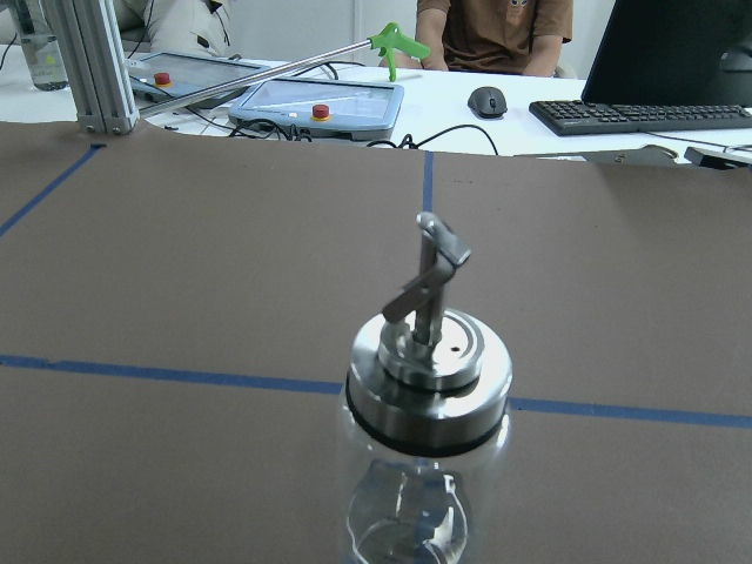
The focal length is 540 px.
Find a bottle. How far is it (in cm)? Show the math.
Pixel: (424, 423)
Edges: (345, 386), (508, 393)
Size in the image = √((508 − 345)² + (393 − 386)²) = 163 px
True size ≈ 5.0 cm
Distance = focal length × true size / size in the image = 540 × 5.0 / 163 = 16.6 cm
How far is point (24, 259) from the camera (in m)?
0.476
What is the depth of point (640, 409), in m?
0.371
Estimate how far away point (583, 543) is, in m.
0.294
